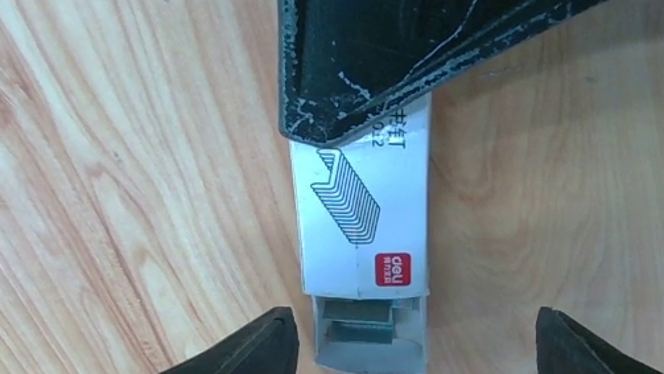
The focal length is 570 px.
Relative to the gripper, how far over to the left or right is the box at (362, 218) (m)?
left 0.006 meters
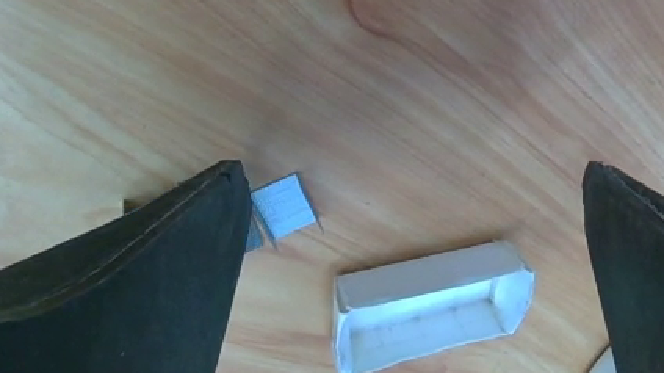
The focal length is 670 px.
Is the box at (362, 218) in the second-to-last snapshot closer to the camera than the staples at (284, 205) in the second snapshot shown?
yes
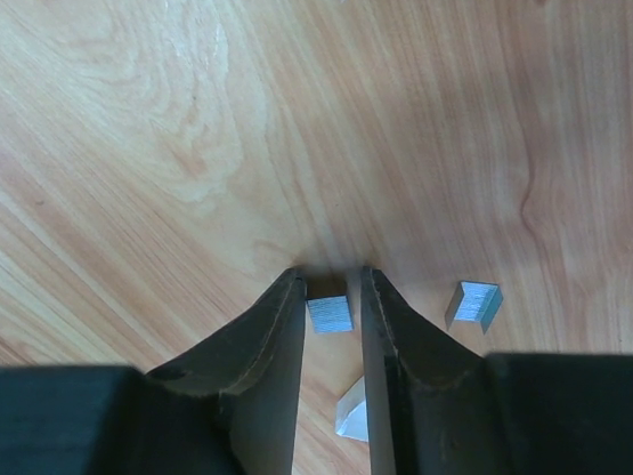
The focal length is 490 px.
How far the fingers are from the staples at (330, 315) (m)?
0.016 meters
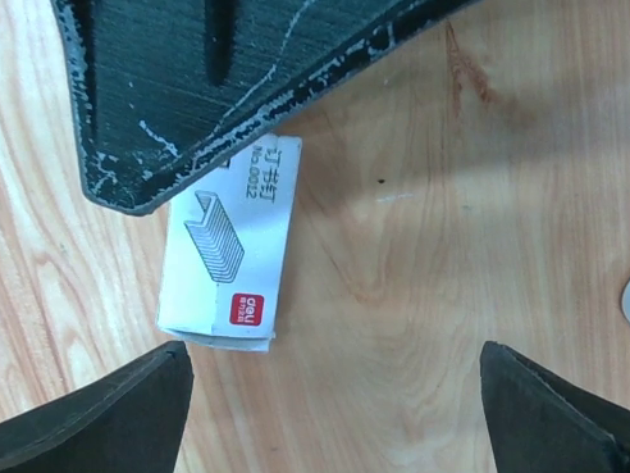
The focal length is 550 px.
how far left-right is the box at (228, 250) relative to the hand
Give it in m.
left 0.022 meters
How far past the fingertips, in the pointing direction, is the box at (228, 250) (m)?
0.017 meters
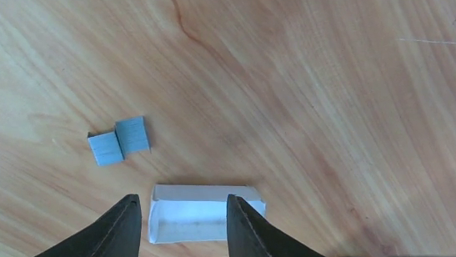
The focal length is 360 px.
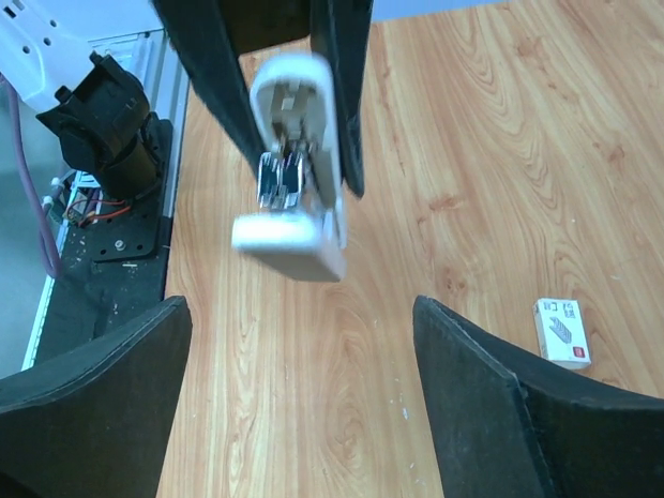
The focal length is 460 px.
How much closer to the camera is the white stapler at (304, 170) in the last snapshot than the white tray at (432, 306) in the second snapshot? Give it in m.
0.041 meters
